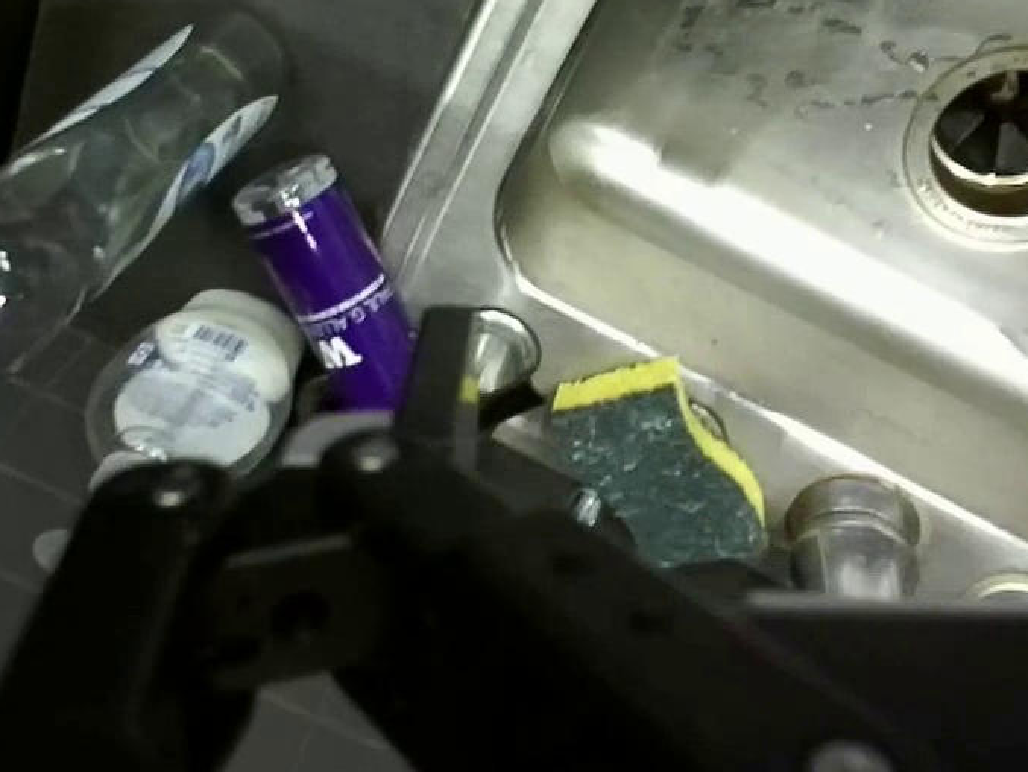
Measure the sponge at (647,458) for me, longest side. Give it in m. About 0.111 metres.
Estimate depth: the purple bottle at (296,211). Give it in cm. About 48.2 centimetres.
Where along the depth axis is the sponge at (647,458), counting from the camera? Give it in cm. About 52.9 centimetres.
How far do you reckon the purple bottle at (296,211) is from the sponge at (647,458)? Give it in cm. About 19.9 centimetres.
